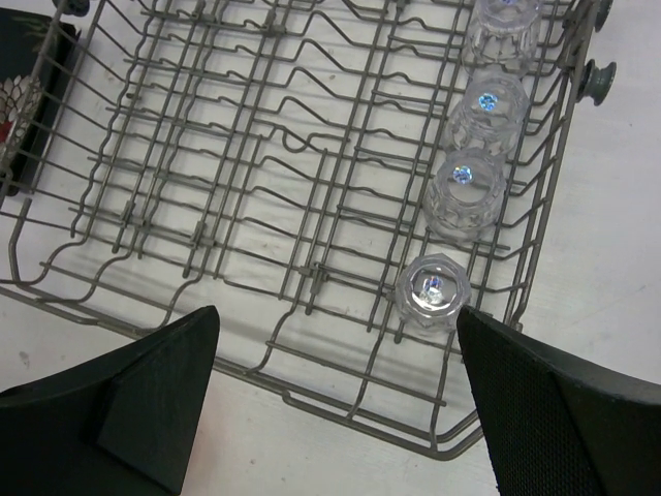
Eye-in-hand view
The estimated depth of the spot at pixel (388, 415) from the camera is 34.8 centimeters.
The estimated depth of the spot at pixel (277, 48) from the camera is 42.1 centimeters.
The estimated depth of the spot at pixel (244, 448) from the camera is 36.9 centimeters.
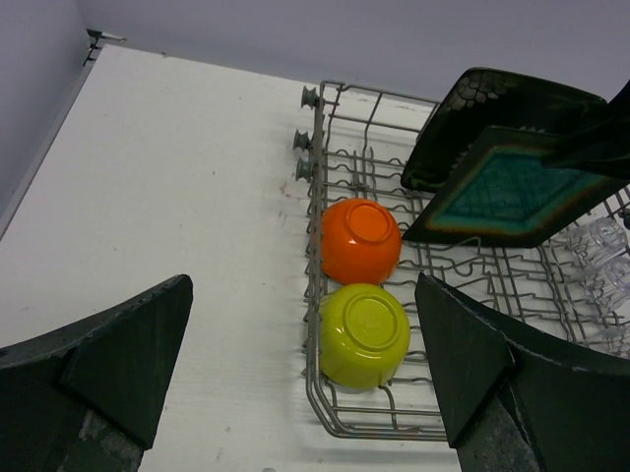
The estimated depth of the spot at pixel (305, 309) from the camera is 43.9 centimeters.
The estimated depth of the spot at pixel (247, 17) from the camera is 58.8 centimeters.
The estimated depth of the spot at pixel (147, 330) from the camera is 11.2 centimeters.
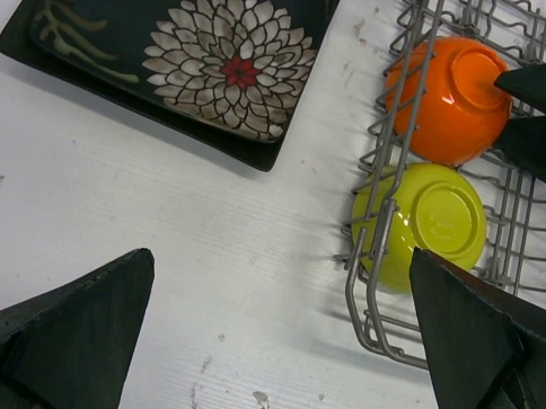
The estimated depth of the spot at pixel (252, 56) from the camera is 35.3 centimeters.
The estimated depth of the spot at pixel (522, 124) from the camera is 39.1 centimeters.
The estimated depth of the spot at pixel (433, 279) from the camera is 12.6 centimeters.
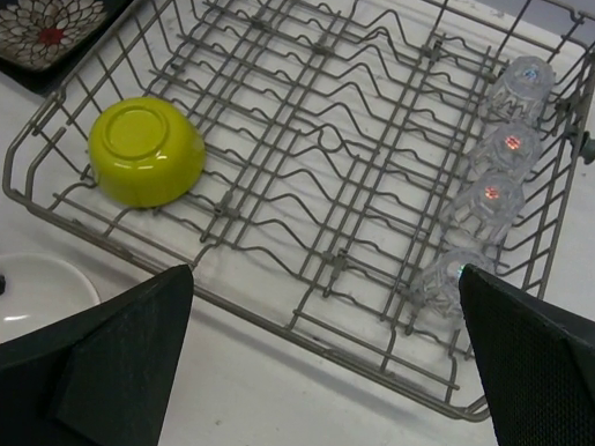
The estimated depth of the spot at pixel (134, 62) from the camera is 53.0 centimeters.
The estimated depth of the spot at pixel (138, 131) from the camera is 42.7 centimeters.
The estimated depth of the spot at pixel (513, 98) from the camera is 44.6 centimeters.
